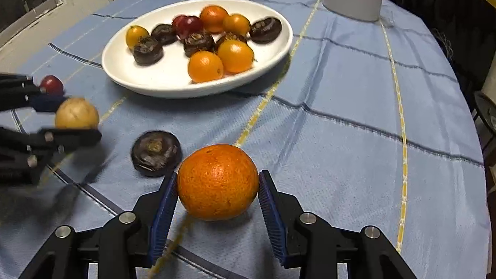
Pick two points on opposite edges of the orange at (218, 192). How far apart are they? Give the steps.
Physical size ≈ 4.1 cm
Endpoints: (215, 144), (220, 220)
Apparent size = √((220 - 215)² + (220 - 144)²) = 76 px
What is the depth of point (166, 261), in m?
0.13
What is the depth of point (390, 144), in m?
0.17
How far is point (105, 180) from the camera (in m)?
0.17
